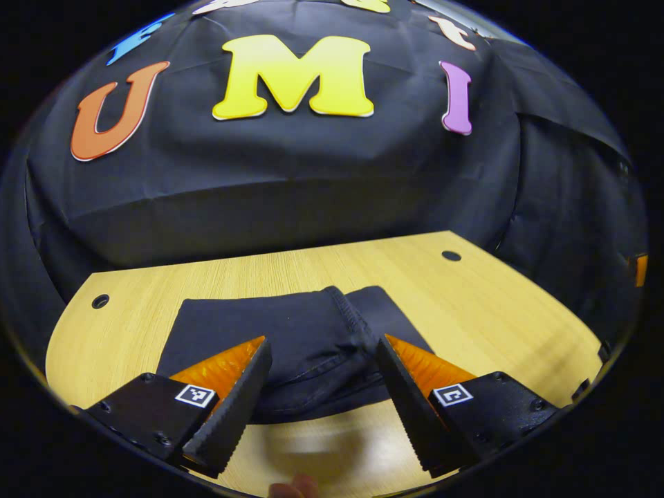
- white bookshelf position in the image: not in the image
- wooden table position in the image: 495,304
